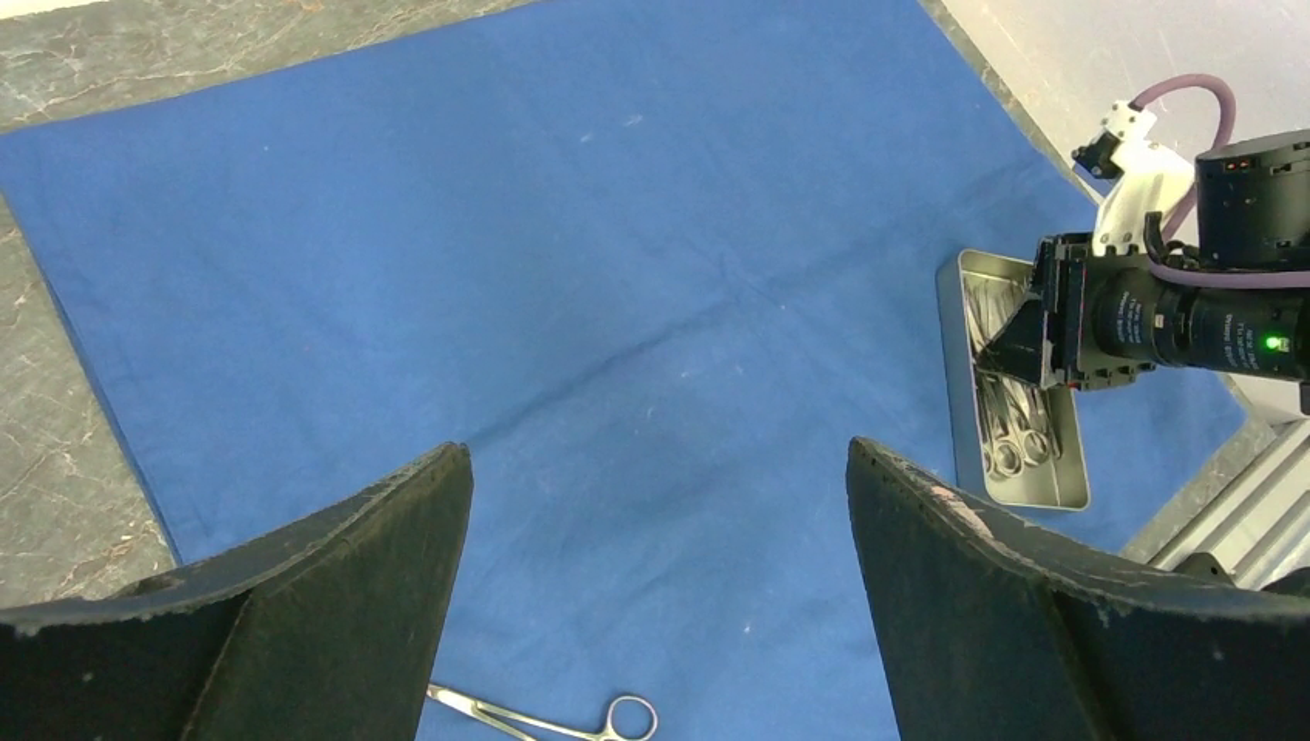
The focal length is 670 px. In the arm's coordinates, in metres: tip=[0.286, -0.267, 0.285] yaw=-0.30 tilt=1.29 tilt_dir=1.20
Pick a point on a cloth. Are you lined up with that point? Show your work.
Cloth: pixel (556, 232)
Spot straight below the gripper: (551, 576)
Offset right in the image ≈ -0.011 m
Offset up in the image ≈ 0.228 m
Image right, in the arm's axes = (cos(yaw), sin(yaw)) = (cos(-0.30), sin(-0.30)) = (0.955, -0.296)
Image up, in the arm's axes = (-sin(yaw), cos(yaw)) = (0.296, 0.955)
Move = offset right * image right + offset up * image up = -0.011 * (0.955, -0.296) + 0.228 * (0.296, 0.955) = (0.057, 0.221) m
Target = tip + move = (0.286, -0.267) + (0.057, 0.221) = (0.343, -0.046) m
Distance to move = sqrt(0.057^2 + 0.221^2) = 0.228 m
Lined up (within 0.02 m)? 0.228 >= 0.02, so no
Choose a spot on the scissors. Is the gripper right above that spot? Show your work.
Scissors: pixel (470, 706)
Spot straight below the gripper: (551, 576)
Offset right in the image ≈ -0.039 m
Offset up in the image ≈ -0.067 m
Image right, in the arm's axes = (cos(yaw), sin(yaw)) = (cos(-0.30), sin(-0.30)) = (0.955, -0.296)
Image up, in the arm's axes = (-sin(yaw), cos(yaw)) = (0.296, 0.955)
Move = offset right * image right + offset up * image up = -0.039 * (0.955, -0.296) + (-0.067) * (0.296, 0.955) = (-0.057, -0.052) m
Target = tip + move = (0.286, -0.267) + (-0.057, -0.052) = (0.229, -0.319) m
Distance to move = sqrt((-0.057)^2 + (-0.052)^2) = 0.077 m
Lined up (within 0.02 m)? 0.077 >= 0.02, so no
